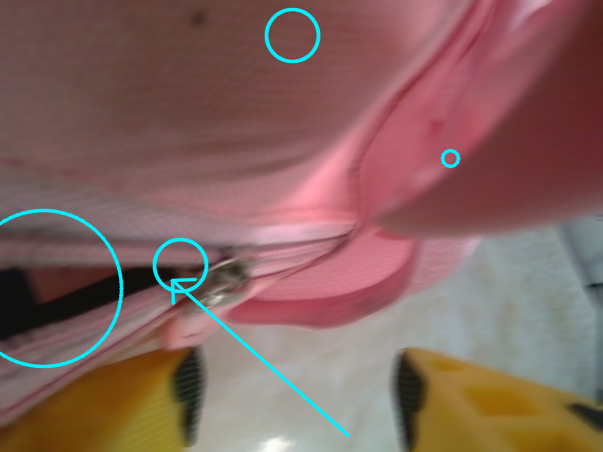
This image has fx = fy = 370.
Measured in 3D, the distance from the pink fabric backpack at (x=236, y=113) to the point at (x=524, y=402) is 66 millimetres.
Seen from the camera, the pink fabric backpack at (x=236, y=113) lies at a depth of 50 millimetres.
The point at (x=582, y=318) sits 454 millimetres from the camera.
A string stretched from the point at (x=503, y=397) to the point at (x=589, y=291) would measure 652 millimetres.
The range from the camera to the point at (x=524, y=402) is 62 millimetres.
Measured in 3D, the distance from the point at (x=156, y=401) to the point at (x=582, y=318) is 551 millimetres.
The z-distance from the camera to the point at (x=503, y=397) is 64 millimetres.
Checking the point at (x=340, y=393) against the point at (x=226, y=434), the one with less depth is the point at (x=226, y=434).
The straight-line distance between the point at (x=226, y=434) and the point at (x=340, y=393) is 58 millimetres.
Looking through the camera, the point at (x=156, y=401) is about 64 millimetres away.
